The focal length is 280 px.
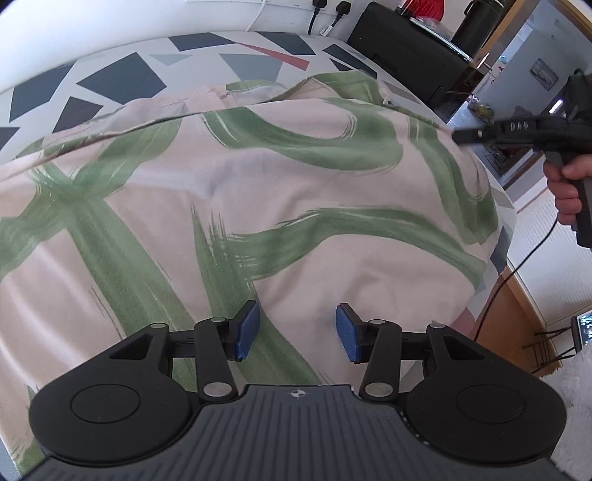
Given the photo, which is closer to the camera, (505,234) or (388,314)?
(388,314)

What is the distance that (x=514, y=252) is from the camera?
1.393 metres

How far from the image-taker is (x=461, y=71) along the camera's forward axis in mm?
436

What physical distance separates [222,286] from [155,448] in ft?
0.408

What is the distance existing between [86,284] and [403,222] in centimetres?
22.3

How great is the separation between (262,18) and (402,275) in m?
0.561

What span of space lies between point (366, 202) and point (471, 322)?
0.613 ft

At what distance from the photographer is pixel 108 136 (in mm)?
179

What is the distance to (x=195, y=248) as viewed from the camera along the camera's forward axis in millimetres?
164

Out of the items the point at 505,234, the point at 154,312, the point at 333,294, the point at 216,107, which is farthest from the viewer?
the point at 505,234

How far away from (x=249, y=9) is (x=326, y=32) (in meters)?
0.243

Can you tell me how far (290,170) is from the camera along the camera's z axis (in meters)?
0.203

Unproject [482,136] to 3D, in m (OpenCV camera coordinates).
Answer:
(0.190, -0.108, 0.219)

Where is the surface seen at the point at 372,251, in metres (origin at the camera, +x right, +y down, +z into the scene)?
(0.050, 0.006, 0.180)

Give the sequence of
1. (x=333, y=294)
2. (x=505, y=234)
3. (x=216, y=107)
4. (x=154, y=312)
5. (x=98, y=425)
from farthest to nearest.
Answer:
(x=505, y=234) → (x=216, y=107) → (x=333, y=294) → (x=154, y=312) → (x=98, y=425)

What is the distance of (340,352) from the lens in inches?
5.88

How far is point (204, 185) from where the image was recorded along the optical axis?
184mm

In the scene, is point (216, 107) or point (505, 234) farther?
point (505, 234)

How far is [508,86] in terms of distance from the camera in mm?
2398

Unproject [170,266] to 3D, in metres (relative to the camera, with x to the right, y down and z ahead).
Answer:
(-0.076, 0.015, 0.153)

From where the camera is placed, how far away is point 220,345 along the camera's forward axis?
84mm

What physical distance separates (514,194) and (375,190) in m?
1.866

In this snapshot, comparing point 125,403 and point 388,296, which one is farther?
point 388,296
